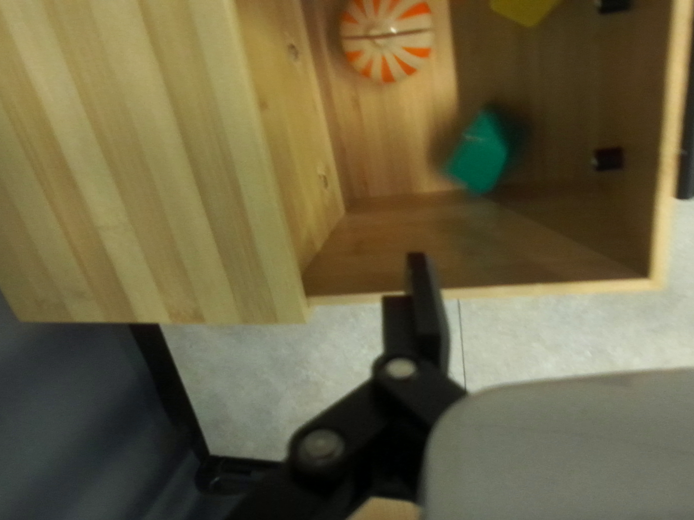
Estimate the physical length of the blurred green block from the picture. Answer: 0.047 meters
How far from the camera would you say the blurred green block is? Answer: 0.320 meters
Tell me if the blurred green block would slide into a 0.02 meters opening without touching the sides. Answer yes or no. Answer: no
